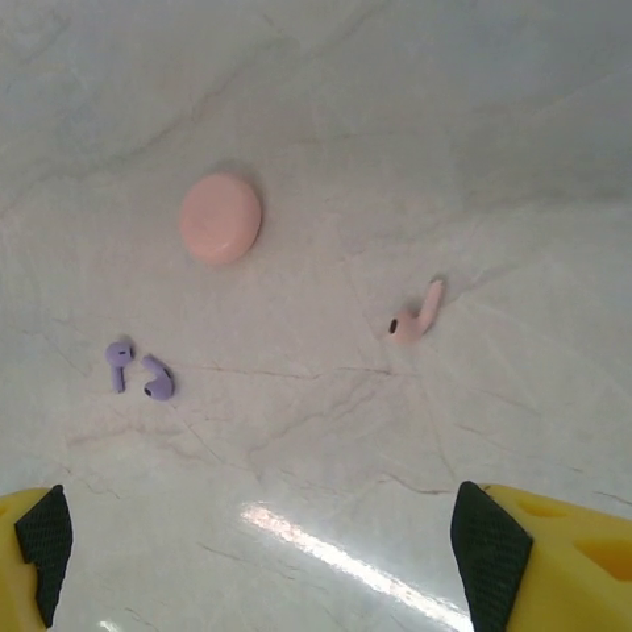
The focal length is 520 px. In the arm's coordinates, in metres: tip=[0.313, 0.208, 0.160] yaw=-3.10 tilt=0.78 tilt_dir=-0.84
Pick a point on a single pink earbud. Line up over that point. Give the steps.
Single pink earbud: pixel (415, 320)
Going straight down, the gripper lands at: (448, 435)
Error right in the picture ≈ -0.010 m
Error up in the picture ≈ 0.048 m
Picture right, in the arm's axes = (cos(yaw), sin(yaw)) = (cos(-3.10), sin(-3.10)) = (-0.999, -0.042)
Picture up, in the arm's axes = (-sin(yaw), cos(yaw)) = (0.042, -0.999)
Move = error right × picture right + error up × picture up = -0.010 × (-0.999, -0.042) + 0.048 × (0.042, -0.999) = (0.012, -0.048) m
Goal = tip + move = (0.313, 0.208) + (0.012, -0.048) = (0.325, 0.160) m
Length of the move = √(0.012² + (-0.048)²) = 0.049 m
Already lined up (within 0.02 m)? 0.049 ≥ 0.02, so no
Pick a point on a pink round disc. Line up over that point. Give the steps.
Pink round disc: pixel (220, 219)
Going straight down, the gripper lands at: (448, 435)
Error right in the picture ≈ -0.105 m
Error up in the picture ≈ 0.107 m
Picture right, in the arm's axes = (cos(yaw), sin(yaw)) = (cos(-3.10), sin(-3.10)) = (-0.999, -0.042)
Picture up, in the arm's axes = (-sin(yaw), cos(yaw)) = (0.042, -0.999)
Move = error right × picture right + error up × picture up = -0.105 × (-0.999, -0.042) + 0.107 × (0.042, -0.999) = (0.109, -0.102) m
Goal = tip + move = (0.313, 0.208) + (0.109, -0.102) = (0.422, 0.106) m
Length of the move = √(0.109² + (-0.102)²) = 0.149 m
Already lined up (within 0.02 m)? 0.149 ≥ 0.02, so no
